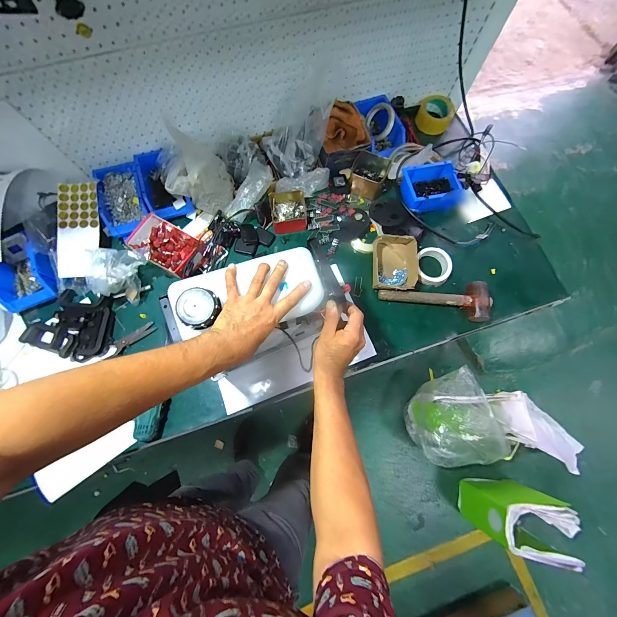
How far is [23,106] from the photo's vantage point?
60.5 centimetres

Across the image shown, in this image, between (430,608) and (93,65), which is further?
(430,608)

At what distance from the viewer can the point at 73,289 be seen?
739mm

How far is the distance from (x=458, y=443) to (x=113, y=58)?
4.877 feet

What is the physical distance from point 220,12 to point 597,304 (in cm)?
194.5

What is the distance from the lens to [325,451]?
416 millimetres

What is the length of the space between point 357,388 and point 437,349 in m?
0.469

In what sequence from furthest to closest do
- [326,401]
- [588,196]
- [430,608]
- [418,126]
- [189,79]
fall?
1. [588,196]
2. [430,608]
3. [418,126]
4. [189,79]
5. [326,401]

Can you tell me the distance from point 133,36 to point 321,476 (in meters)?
0.880

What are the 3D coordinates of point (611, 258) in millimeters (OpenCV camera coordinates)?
(1584, -264, 1457)

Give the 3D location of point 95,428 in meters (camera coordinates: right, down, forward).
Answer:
(-0.211, 0.118, 0.276)

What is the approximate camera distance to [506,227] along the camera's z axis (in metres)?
0.815

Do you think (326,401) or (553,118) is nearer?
(326,401)

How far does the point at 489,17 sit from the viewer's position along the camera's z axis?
28.70 inches

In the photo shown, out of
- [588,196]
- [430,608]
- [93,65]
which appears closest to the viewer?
[93,65]

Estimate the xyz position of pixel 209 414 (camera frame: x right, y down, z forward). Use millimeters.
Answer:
(-240, 255, 674)

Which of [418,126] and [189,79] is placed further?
[418,126]

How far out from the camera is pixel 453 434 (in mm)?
1056

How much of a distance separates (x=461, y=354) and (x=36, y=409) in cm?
155.5

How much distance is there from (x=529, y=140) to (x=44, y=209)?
2.277 m

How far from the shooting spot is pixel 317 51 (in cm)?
68.0

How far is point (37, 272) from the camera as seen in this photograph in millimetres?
693

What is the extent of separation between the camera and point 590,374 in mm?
1529
